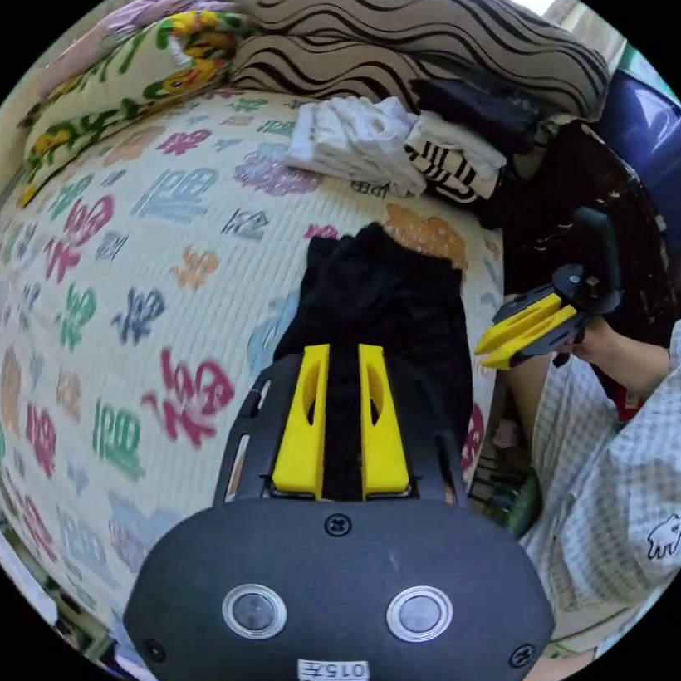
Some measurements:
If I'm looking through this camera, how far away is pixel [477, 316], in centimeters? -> approx. 39.4 cm
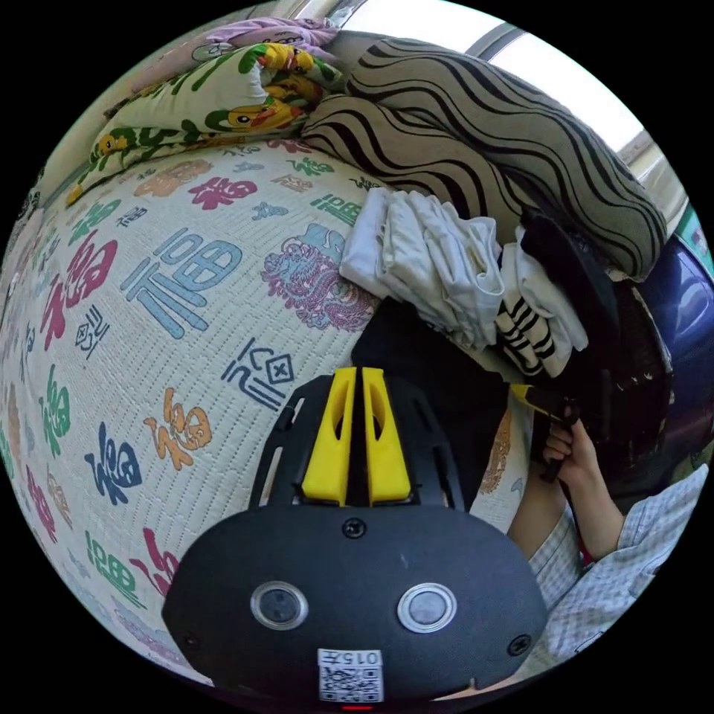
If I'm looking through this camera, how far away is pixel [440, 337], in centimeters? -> approx. 32.6 cm
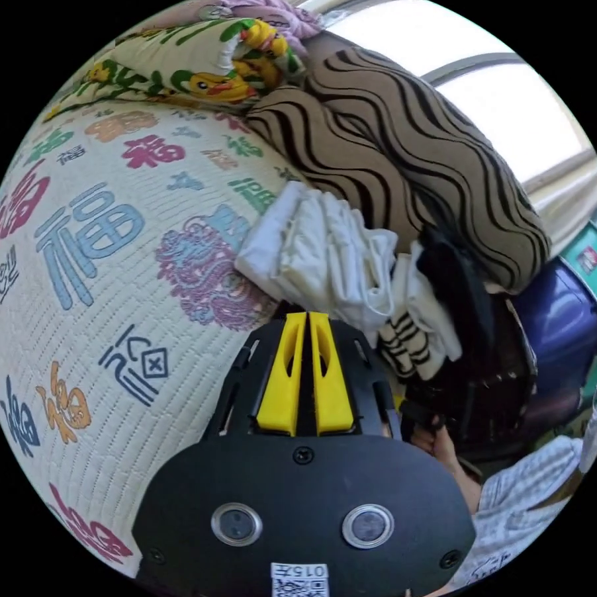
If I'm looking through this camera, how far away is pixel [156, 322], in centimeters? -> approx. 17.3 cm
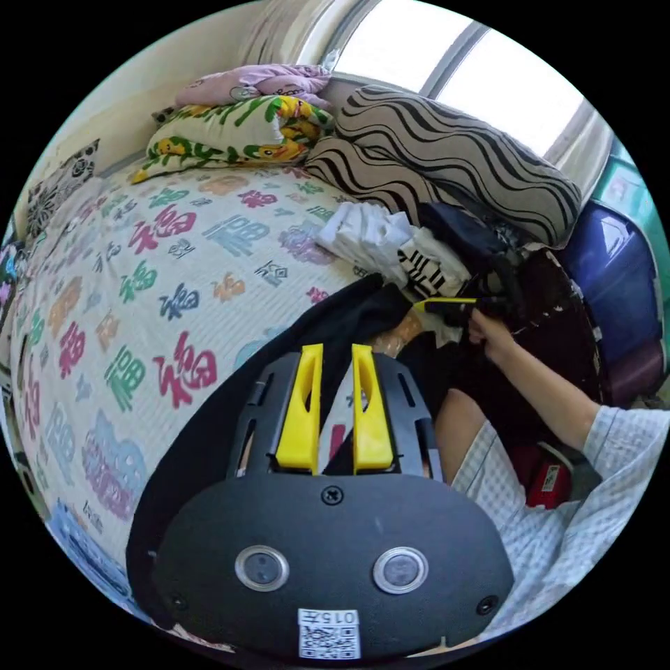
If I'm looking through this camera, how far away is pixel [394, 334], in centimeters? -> approx. 48.6 cm
